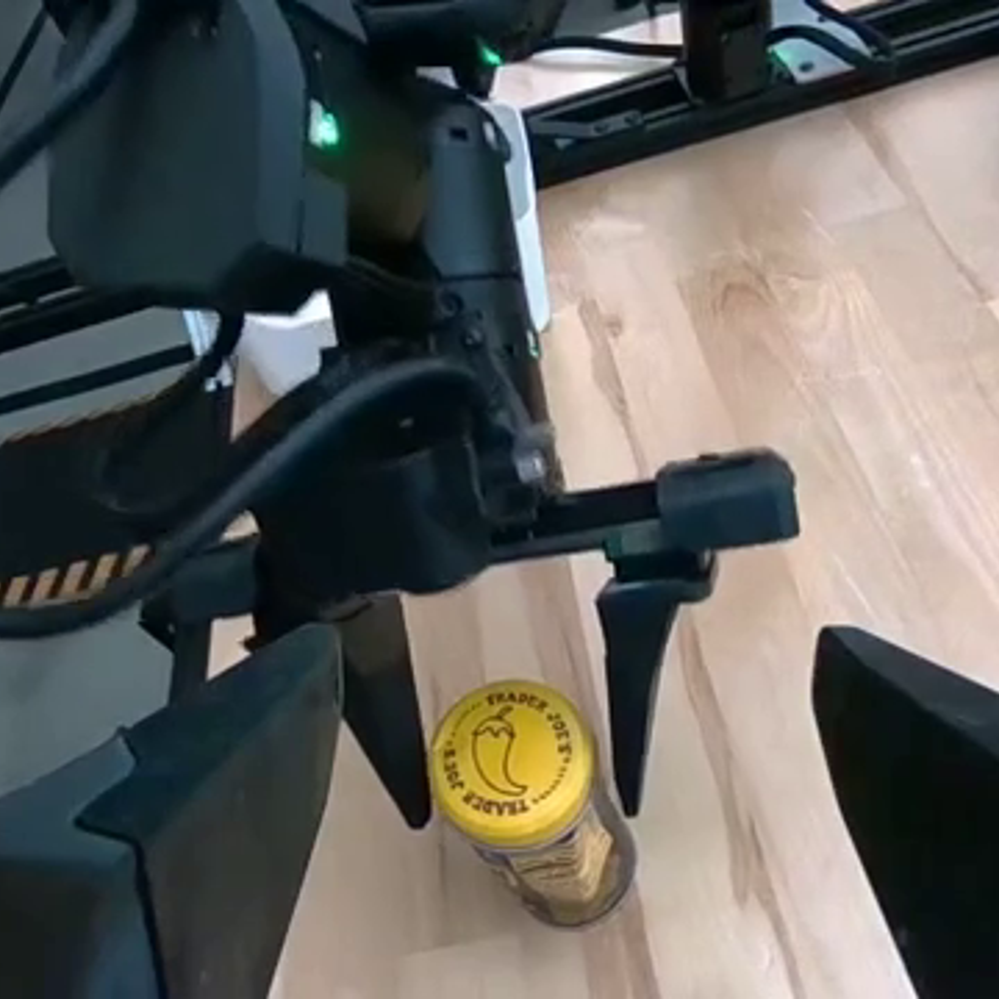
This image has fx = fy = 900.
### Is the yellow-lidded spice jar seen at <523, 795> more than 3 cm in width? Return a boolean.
True

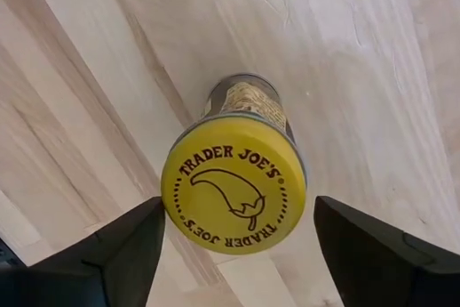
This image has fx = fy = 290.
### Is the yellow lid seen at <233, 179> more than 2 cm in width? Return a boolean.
True

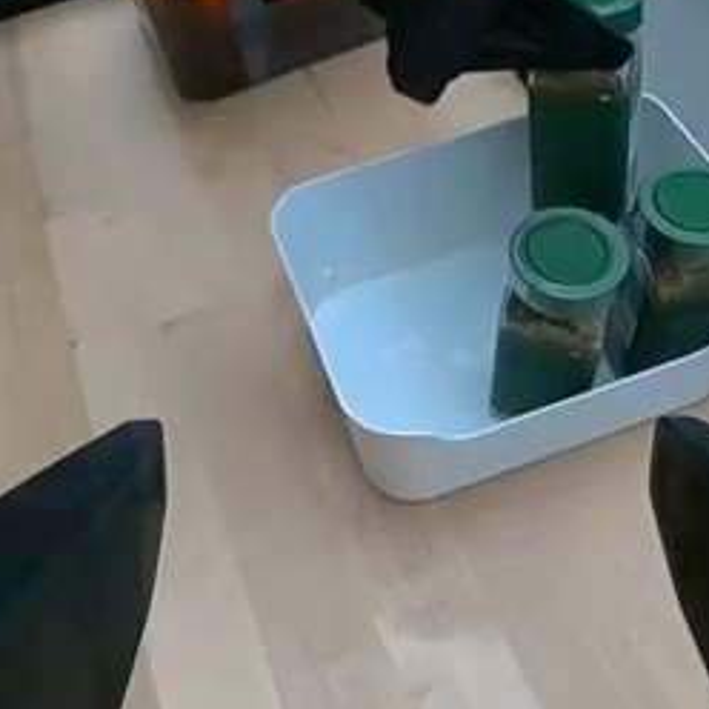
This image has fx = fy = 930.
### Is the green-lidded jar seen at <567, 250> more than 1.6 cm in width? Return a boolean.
True

